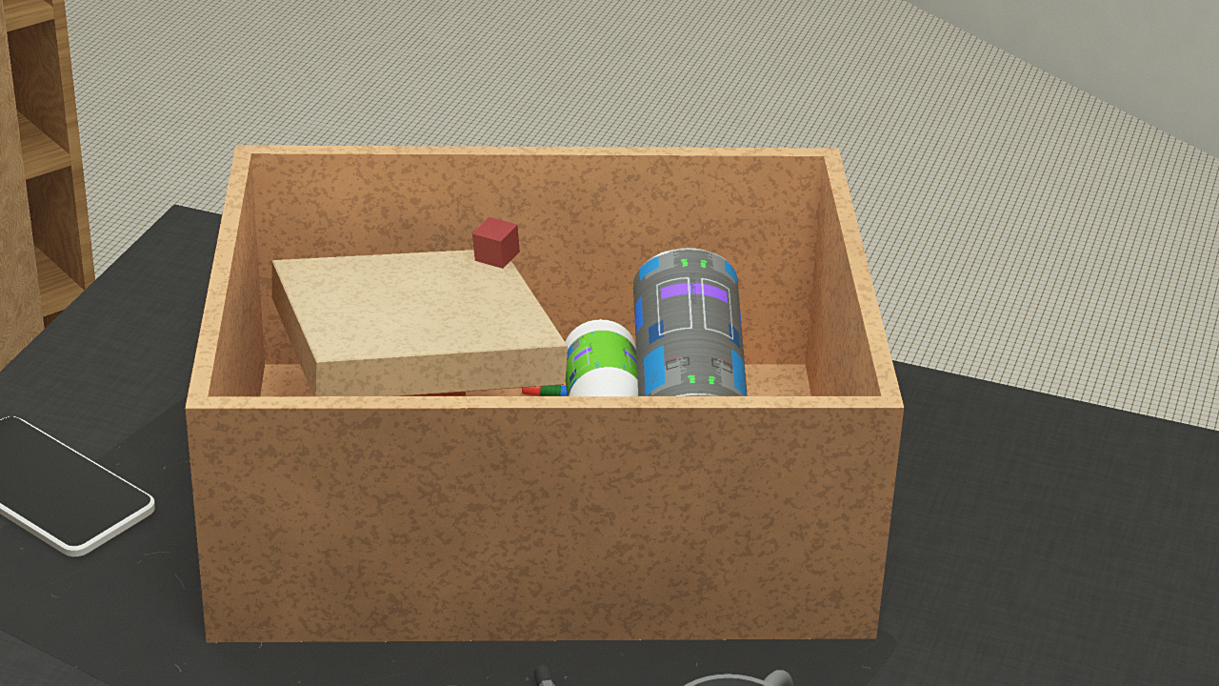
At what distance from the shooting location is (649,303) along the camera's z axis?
4.694 ft

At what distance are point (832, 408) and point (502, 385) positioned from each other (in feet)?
0.730

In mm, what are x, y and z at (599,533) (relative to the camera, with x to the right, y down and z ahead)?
(-6, 110, 1347)

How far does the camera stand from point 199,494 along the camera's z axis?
1.320m

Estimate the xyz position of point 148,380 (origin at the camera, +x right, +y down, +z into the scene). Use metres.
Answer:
(-0.318, 0.026, 1.605)

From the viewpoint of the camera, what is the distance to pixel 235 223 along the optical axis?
1453mm

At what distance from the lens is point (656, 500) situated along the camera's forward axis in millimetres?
1335

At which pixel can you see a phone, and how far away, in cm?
[63,492], 148.4 cm

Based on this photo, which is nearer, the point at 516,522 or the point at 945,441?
the point at 516,522

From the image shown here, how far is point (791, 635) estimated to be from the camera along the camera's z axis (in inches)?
54.97

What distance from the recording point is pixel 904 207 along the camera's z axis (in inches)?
144.97

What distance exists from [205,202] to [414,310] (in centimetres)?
225.0

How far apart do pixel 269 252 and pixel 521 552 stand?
33.5 cm

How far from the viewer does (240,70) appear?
13.147 ft

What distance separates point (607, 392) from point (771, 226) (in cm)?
22.0

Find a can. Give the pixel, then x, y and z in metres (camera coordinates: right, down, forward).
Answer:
(689, 326), at (0.048, -0.010, 1.406)

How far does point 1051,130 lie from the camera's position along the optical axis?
3.911 m

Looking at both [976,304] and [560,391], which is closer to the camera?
[560,391]

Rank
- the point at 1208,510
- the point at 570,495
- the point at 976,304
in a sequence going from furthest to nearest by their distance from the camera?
the point at 976,304, the point at 1208,510, the point at 570,495
